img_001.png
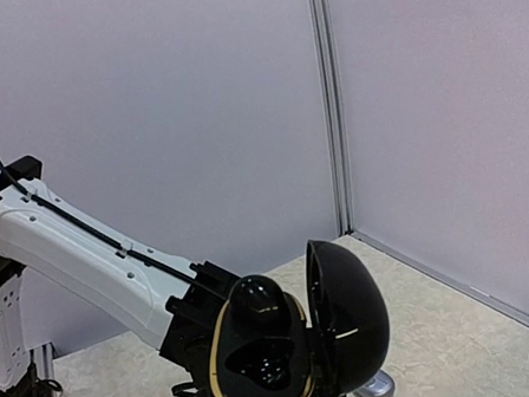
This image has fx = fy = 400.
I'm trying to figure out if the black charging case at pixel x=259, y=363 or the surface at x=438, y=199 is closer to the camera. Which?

the black charging case at pixel x=259, y=363

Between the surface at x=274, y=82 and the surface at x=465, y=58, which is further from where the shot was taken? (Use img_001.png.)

the surface at x=274, y=82

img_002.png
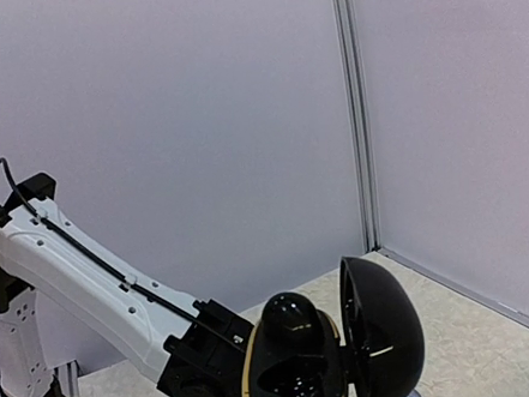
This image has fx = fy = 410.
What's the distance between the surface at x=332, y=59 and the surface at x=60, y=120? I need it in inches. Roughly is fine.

22 inches

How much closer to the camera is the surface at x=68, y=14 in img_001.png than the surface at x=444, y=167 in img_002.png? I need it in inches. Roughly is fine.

5 inches

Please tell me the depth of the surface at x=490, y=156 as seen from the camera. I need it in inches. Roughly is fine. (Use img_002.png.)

24 inches

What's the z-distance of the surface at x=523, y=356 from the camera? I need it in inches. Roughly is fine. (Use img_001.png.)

19 inches

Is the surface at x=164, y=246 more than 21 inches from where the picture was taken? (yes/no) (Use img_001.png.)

yes

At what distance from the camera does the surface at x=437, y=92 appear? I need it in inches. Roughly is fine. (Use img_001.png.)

25 inches

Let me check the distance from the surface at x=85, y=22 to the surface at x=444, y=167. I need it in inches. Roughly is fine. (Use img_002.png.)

27 inches

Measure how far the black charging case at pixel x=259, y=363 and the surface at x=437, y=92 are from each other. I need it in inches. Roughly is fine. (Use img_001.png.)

26 inches

